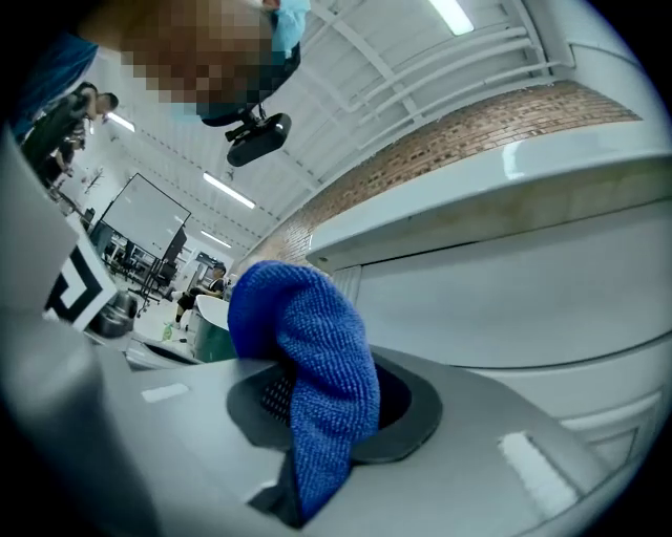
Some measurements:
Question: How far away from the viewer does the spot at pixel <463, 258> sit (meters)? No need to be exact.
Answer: 0.11 m

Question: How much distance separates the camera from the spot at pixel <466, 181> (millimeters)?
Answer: 81 mm

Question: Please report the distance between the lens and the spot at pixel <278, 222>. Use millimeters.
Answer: 3527 mm

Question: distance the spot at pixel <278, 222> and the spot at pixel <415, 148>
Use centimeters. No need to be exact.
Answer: 321 cm

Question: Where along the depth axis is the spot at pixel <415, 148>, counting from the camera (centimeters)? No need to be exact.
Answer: 101 cm

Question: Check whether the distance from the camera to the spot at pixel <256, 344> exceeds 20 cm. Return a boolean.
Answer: false

